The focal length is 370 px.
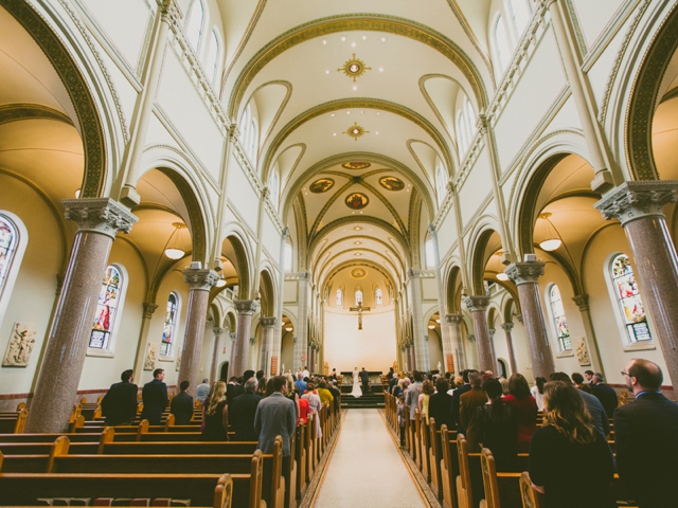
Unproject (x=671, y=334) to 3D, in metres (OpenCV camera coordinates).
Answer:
(4.19, 1.02, 4.52)

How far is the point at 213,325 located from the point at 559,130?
19.8 metres

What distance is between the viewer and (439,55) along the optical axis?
12089 mm

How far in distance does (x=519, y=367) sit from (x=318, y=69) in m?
17.9

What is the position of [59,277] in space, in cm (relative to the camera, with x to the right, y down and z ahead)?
(-838, 72, 1121)

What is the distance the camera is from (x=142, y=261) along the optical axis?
15378 millimetres

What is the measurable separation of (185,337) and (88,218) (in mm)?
3932

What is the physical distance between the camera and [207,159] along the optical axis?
31.4 feet

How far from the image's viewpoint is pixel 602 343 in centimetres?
1319

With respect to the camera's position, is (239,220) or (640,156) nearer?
(640,156)

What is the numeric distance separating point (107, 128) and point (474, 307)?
10.8m

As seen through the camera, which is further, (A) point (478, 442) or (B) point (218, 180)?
(B) point (218, 180)

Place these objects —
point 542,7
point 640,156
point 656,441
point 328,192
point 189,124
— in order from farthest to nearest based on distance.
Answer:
point 328,192
point 189,124
point 542,7
point 640,156
point 656,441

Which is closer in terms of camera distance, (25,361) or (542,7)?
(542,7)

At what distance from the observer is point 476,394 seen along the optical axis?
385cm

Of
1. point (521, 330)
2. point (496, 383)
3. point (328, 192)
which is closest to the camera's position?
point (496, 383)

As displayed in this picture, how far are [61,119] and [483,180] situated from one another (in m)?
10.7

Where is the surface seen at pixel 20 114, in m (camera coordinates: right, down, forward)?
(-6.73, -2.94, 7.91)

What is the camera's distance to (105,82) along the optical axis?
18.9ft

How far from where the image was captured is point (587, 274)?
14.0m

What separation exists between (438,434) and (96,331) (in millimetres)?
12687

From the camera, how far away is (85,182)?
580 cm

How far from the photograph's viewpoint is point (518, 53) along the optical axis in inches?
330
